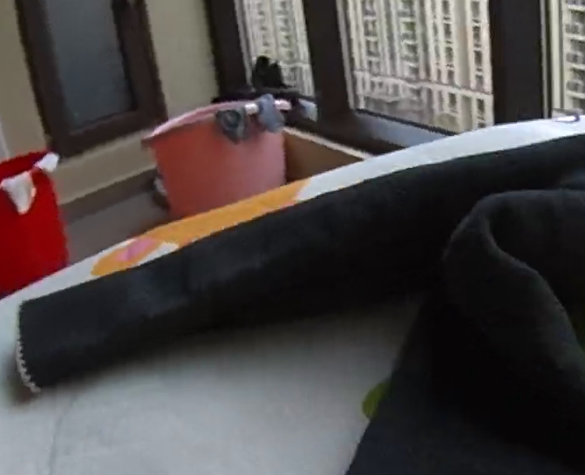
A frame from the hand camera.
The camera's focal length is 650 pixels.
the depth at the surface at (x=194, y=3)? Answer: The camera is 7.2 feet from the surface at (x=194, y=3).
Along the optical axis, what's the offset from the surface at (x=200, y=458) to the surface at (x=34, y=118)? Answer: I'd say 5.9 feet.
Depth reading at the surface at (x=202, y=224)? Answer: Its depth is about 1.6 feet.
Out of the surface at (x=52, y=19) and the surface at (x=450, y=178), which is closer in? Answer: The surface at (x=450, y=178) is the nearer one.
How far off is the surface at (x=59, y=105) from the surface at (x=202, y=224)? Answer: Best guess: 6.0 feet.
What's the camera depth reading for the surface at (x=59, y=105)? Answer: The surface at (x=59, y=105) sits about 6.9 feet away.
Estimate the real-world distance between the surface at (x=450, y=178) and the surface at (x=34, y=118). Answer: Looks like 6.8 feet.
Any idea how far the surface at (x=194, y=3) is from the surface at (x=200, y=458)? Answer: 7.1 feet or so.
